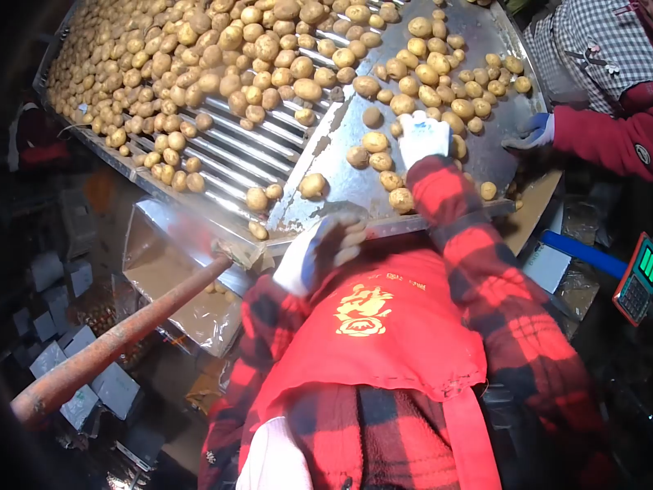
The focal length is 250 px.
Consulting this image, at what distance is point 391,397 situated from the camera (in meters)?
0.15

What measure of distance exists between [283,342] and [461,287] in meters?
0.26

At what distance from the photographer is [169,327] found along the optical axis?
31.77 inches

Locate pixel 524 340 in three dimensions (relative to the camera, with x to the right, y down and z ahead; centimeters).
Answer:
(17.7, 9.1, 16.4)

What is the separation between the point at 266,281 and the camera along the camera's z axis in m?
0.37

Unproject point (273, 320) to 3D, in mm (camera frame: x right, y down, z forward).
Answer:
(-78, 108, 344)

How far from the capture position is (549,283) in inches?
27.15

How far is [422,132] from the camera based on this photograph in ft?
1.19

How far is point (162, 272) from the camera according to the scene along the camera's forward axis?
2.750 feet

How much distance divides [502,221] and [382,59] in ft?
1.99

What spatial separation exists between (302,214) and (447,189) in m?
0.30

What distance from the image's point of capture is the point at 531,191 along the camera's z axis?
58.2 centimetres

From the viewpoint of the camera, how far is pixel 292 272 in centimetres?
36.4

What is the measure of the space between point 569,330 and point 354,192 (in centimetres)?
116.3

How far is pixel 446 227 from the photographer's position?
0.32m

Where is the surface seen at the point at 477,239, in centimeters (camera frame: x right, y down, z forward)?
(18.9, -0.6, 27.4)
